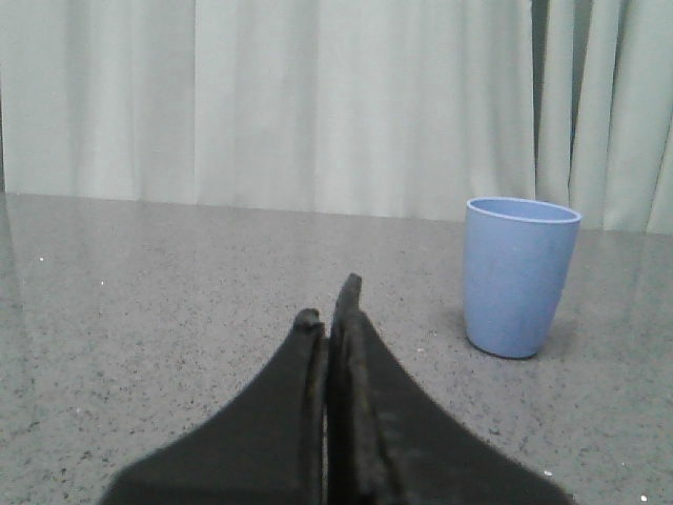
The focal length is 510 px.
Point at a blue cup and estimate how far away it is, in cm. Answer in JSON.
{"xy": [519, 241], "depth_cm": 34.4}
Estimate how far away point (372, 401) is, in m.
0.08
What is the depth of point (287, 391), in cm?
8.2
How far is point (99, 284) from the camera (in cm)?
46.8
